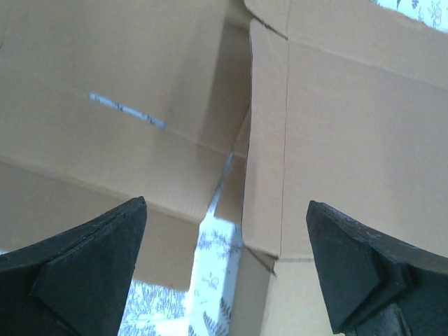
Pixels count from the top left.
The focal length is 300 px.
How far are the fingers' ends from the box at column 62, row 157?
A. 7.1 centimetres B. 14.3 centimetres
B
